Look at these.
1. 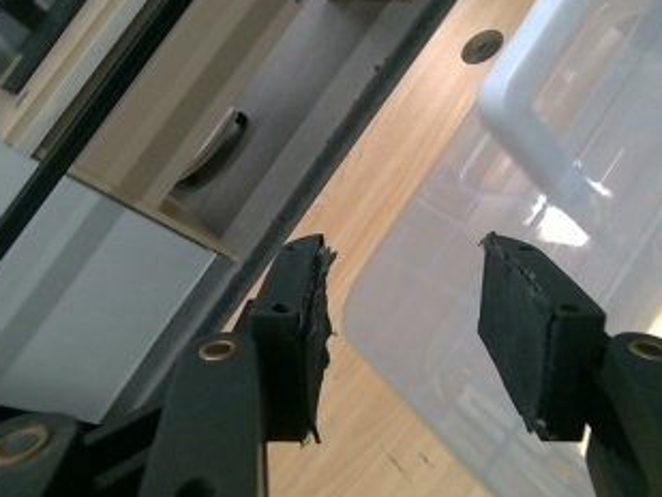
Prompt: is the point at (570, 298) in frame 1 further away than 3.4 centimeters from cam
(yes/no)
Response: Yes.

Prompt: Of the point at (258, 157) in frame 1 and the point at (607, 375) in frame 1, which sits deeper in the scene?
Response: point at (258, 157) in frame 1

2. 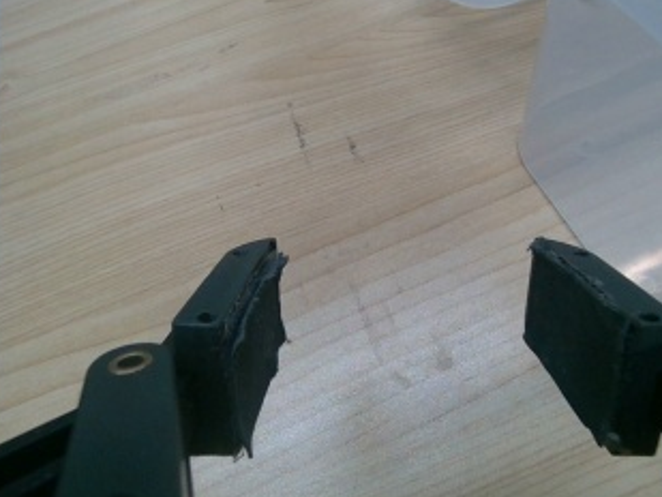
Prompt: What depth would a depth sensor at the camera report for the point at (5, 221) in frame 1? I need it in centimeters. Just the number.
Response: 94.6

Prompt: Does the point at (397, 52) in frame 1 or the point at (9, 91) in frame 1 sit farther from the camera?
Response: point at (397, 52) in frame 1

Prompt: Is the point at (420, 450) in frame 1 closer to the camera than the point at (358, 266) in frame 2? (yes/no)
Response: No.

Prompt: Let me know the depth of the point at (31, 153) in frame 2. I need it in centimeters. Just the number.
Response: 24.2

